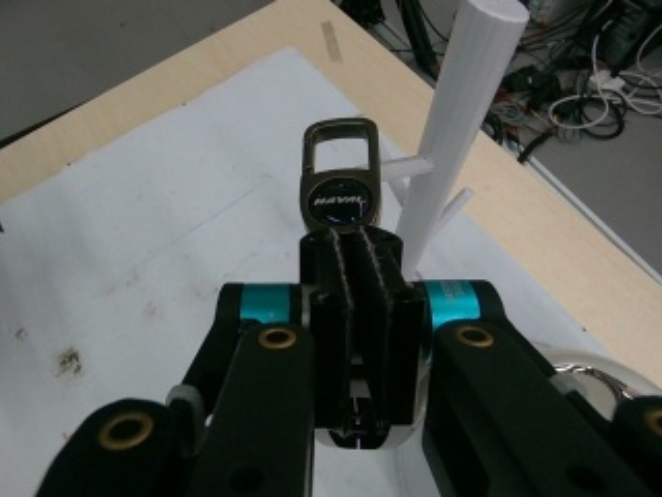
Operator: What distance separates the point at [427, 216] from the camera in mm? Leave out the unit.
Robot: 256
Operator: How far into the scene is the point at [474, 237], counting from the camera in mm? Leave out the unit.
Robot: 385
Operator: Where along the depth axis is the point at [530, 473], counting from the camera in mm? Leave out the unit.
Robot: 48
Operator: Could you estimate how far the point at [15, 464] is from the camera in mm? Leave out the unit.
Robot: 309
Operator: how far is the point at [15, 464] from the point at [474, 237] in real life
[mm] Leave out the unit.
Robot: 394
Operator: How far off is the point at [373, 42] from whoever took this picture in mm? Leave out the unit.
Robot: 502
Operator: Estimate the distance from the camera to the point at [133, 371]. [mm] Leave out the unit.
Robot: 338
